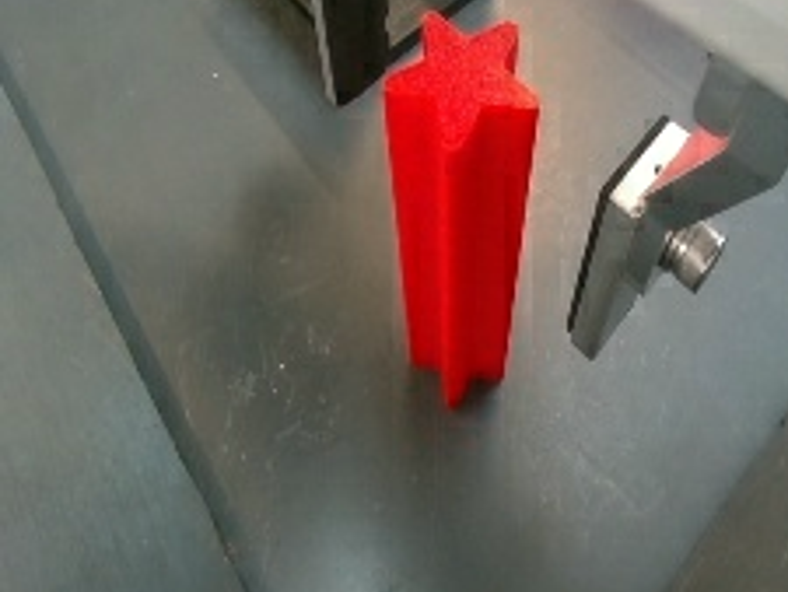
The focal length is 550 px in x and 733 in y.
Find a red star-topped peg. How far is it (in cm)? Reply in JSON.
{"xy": [460, 120], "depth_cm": 11.7}
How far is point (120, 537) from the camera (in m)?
0.15
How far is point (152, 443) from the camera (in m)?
0.18
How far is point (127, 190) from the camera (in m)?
0.25
